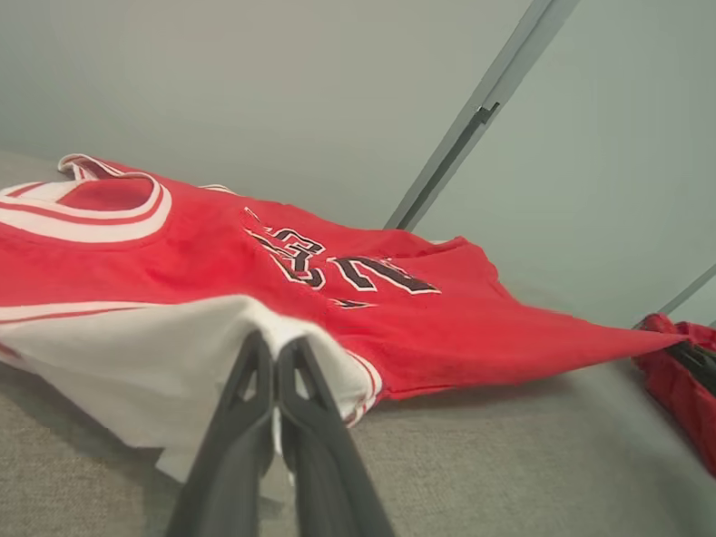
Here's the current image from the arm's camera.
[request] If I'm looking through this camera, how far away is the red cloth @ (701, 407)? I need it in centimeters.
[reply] 41 cm
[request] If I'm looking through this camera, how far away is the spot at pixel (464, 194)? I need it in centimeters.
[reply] 83 cm
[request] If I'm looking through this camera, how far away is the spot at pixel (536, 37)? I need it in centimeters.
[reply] 70 cm
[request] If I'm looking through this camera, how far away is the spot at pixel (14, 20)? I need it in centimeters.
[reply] 42 cm
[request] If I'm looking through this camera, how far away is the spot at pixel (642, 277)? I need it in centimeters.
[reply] 120 cm
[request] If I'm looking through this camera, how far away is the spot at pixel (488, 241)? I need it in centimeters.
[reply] 92 cm
